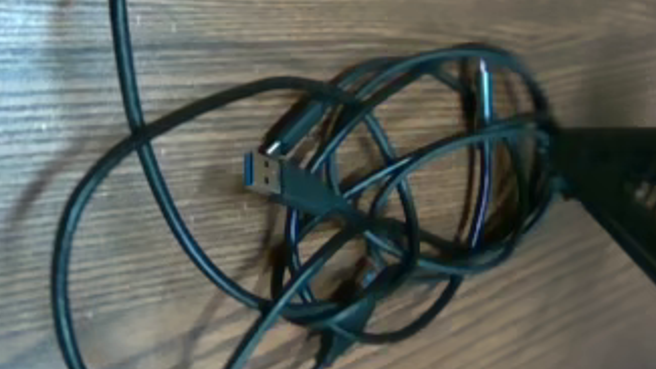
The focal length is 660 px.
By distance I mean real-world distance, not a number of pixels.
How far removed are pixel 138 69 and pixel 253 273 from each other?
0.287ft

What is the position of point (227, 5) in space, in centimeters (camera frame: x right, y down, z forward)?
(-3.7, -6.4, 23.4)

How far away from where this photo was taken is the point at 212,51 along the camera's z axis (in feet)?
0.76

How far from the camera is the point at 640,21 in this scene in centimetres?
38.7

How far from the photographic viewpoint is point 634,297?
0.41m

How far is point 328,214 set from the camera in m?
0.26

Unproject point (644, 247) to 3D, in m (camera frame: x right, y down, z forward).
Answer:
(0.125, 0.025, 0.272)

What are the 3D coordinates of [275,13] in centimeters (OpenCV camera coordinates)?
(-2.0, -6.4, 24.7)

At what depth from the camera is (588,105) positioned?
36.6 cm

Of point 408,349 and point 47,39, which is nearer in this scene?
point 47,39

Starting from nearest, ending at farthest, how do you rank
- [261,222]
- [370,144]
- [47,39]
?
[47,39]
[261,222]
[370,144]

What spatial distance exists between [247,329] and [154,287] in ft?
0.14

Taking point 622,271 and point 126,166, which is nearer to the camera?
point 126,166

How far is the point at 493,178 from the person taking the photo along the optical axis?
0.33 m

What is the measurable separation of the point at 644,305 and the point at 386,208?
223mm

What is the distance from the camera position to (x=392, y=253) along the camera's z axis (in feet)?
0.94

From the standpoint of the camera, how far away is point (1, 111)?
0.19 meters

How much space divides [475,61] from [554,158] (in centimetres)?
5.6

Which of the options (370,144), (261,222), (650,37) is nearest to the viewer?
(261,222)

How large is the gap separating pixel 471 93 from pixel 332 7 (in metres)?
0.09

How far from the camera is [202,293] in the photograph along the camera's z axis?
238 mm

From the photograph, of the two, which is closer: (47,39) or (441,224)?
(47,39)

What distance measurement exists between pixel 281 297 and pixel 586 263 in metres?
0.21
